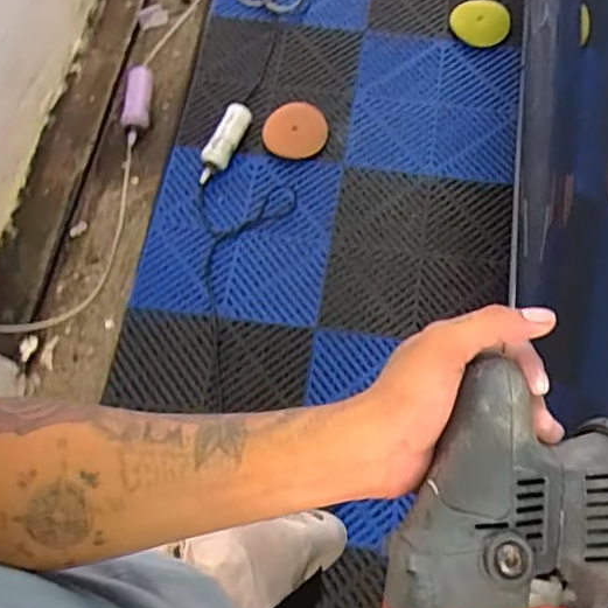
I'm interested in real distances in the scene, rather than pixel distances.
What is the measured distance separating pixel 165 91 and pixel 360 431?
4.922 ft

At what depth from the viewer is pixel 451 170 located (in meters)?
1.456

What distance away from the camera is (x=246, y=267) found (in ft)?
4.700

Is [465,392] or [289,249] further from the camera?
[289,249]

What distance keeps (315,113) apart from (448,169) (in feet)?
1.088

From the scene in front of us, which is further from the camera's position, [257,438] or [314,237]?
[314,237]

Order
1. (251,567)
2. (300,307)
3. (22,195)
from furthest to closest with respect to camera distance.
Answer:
(22,195) > (300,307) > (251,567)

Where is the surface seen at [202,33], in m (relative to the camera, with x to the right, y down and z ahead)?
(-0.251, -0.680, 1.660)

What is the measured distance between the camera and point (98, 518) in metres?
0.345

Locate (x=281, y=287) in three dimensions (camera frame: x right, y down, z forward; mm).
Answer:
(-43, -36, 1402)

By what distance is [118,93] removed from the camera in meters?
1.649

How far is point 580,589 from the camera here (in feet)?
1.001

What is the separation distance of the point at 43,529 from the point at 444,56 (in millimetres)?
1486

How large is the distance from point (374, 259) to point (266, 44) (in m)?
0.630

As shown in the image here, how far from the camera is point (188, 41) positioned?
5.528 feet

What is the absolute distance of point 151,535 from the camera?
360 mm

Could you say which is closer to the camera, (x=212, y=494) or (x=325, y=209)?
(x=212, y=494)

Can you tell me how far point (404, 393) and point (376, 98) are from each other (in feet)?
4.336

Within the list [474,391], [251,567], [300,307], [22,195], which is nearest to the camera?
[474,391]

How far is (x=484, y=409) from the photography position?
31.2 cm

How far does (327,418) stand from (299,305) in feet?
3.399

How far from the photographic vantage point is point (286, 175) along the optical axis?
1493 millimetres

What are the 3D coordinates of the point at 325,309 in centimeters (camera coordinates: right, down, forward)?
(4.7, 1.1, 139.8)
